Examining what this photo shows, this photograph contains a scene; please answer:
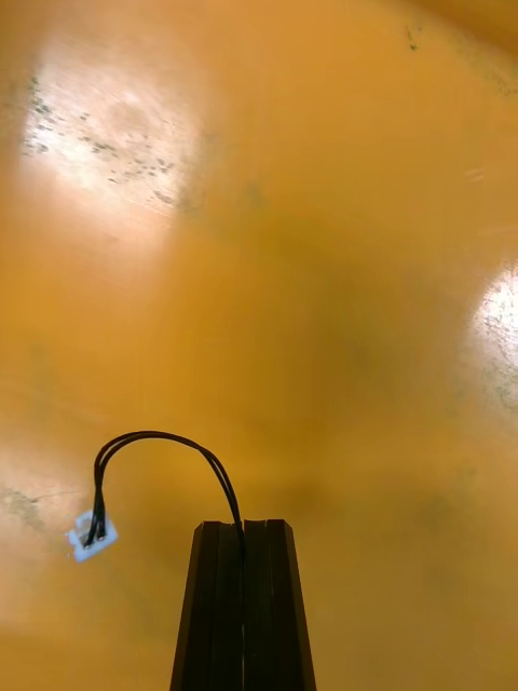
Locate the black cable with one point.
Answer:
(163, 436)

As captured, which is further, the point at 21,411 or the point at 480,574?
the point at 480,574

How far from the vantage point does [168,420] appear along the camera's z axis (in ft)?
0.410

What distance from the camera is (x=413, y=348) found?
0.126m

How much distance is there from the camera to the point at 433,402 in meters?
0.131

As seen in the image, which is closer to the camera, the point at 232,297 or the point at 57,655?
the point at 232,297

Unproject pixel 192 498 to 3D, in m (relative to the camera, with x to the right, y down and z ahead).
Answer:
(-0.017, 0.051, 0.131)

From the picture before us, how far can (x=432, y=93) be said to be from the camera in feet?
0.367

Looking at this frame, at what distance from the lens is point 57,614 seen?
0.136m

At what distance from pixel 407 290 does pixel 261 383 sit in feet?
0.165

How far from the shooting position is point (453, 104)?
0.370ft

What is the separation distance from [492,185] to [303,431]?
3.51 inches

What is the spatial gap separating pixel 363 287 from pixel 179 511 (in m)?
0.088

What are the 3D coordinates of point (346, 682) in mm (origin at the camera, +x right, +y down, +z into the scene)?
(35, 125, 151)

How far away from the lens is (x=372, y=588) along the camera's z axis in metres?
0.143

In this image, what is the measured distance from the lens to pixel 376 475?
134 millimetres

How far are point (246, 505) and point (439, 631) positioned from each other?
3.43 inches
